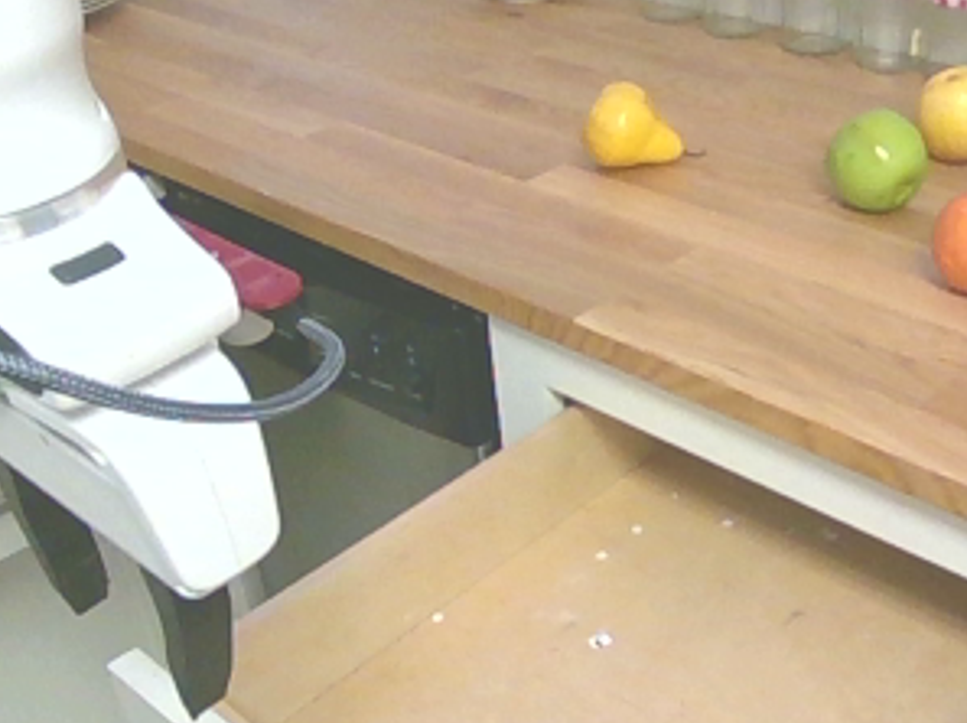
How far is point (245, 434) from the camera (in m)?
0.410
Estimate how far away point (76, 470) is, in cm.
43.0
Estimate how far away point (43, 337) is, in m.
0.370
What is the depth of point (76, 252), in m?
0.393
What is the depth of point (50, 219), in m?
0.389
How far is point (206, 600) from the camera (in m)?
0.473
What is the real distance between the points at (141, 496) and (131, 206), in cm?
9.7
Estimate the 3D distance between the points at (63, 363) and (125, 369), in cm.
1.7
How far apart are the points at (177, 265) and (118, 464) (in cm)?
6.5
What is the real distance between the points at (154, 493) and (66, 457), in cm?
6.3
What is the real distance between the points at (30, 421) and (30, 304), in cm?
7.8
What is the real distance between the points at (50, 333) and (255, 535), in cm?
9.4
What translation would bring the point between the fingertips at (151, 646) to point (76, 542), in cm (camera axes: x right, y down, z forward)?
-3.2, -4.4, 0.1
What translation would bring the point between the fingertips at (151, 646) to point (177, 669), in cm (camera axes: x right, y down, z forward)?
3.0, -0.1, -4.8
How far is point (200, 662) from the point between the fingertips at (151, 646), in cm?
5.9
